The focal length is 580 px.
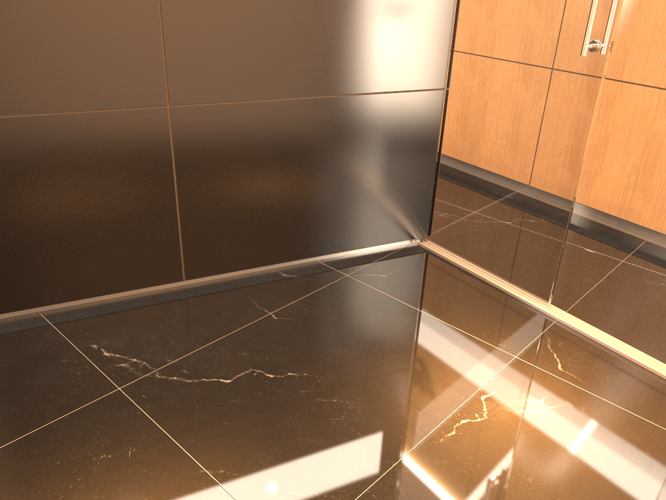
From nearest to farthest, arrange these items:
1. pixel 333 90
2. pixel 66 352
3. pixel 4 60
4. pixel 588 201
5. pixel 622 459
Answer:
1. pixel 622 459
2. pixel 4 60
3. pixel 66 352
4. pixel 333 90
5. pixel 588 201

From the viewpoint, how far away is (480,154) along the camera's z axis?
9.86 ft

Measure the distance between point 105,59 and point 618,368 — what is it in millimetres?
2516

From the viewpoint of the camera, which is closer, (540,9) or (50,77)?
(50,77)

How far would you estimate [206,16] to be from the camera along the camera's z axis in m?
2.44

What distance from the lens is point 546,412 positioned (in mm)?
2227

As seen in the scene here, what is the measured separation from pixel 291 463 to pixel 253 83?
65.2 inches

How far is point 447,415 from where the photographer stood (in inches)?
86.4

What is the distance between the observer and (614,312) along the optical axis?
2.90 metres

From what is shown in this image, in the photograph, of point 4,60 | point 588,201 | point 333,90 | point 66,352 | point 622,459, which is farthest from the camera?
point 588,201

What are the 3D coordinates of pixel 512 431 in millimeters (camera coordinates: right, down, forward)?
(663, 670, 2126)

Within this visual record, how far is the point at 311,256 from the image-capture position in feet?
10.5

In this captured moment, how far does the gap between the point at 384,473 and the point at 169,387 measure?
91 centimetres

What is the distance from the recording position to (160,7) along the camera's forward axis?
2.35m

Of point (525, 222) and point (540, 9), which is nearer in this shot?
point (540, 9)

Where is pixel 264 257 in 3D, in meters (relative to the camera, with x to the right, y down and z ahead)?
(-0.36, 0.04, 3.06)

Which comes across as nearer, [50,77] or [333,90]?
[50,77]

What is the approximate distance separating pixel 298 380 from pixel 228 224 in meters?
0.94

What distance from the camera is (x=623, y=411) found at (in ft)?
7.38

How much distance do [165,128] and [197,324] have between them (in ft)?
2.95

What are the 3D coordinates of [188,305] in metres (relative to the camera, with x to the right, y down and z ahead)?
(-0.70, 0.27, 2.82)

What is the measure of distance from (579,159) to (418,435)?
141 cm

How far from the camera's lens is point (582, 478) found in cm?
194
